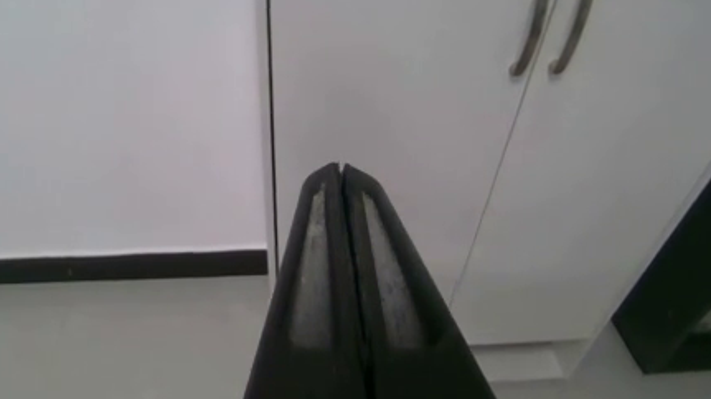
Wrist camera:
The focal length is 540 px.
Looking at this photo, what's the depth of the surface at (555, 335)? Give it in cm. Depth: 77.3 cm.
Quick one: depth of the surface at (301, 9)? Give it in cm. I'd say 37.6 cm.
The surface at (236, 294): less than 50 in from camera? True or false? true
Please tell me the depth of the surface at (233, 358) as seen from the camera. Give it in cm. About 83.1 cm.
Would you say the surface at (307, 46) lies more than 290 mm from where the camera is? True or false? true
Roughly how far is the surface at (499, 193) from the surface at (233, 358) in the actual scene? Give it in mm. approx 503 mm
